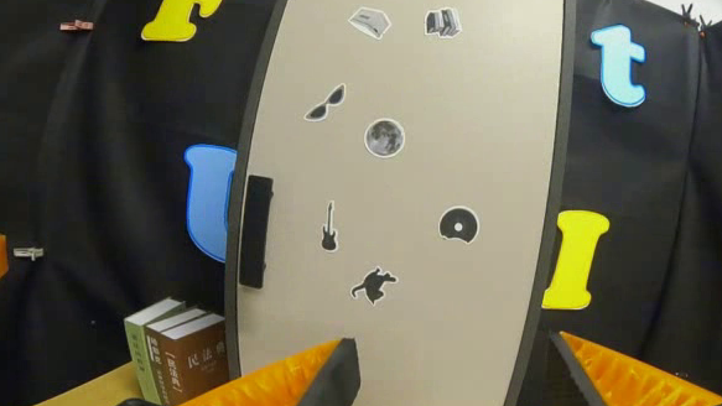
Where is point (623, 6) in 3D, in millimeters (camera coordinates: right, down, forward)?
(834, -725, 936)

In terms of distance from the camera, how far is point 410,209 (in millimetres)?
447

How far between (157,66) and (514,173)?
3.047 ft

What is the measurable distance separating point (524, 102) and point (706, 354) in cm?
79.8

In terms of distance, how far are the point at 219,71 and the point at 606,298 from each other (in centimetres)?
131.8

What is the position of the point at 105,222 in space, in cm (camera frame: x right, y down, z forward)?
(-69.5, 7.9, 91.4)

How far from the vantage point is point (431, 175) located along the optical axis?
0.442 m

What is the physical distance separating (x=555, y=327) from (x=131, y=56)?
59.85 inches

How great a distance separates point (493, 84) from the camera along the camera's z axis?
1.393ft

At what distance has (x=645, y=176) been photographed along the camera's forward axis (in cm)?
96.3

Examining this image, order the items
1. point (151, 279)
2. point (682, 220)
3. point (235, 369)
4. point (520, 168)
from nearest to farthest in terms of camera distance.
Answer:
point (520, 168) < point (235, 369) < point (682, 220) < point (151, 279)

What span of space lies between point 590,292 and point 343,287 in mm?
1039

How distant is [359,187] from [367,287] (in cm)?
13.3

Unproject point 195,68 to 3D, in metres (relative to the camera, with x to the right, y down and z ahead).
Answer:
(-0.430, -0.357, 0.881)

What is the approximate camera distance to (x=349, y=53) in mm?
453

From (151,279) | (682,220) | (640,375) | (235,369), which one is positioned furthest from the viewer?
(151,279)

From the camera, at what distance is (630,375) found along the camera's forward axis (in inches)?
3.83

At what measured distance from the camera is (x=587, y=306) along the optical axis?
107.9 centimetres

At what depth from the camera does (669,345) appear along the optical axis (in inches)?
28.31

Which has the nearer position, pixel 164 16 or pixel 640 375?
pixel 640 375

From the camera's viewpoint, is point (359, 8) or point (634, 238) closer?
point (359, 8)

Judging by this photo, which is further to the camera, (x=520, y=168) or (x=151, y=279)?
(x=151, y=279)

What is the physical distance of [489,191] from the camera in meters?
0.431
